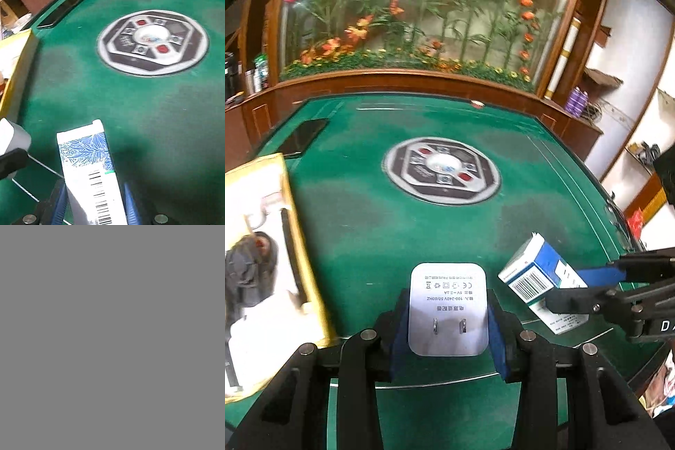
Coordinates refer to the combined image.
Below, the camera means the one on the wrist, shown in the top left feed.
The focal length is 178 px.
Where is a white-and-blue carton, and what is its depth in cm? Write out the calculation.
Location: (93, 175)
Edges: (66, 184), (115, 174)
Apparent span = sqrt((115 - 66)**2 + (184 - 174)**2) = 50 px
Actual span ~ 3.3 cm
Distance from the camera = focal length * actual span / apparent span = 178 * 3.3 / 50 = 11.7 cm
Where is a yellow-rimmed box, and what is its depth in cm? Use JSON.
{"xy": [16, 69], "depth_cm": 27.7}
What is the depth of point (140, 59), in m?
0.242
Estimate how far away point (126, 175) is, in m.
0.187
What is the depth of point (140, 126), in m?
0.203
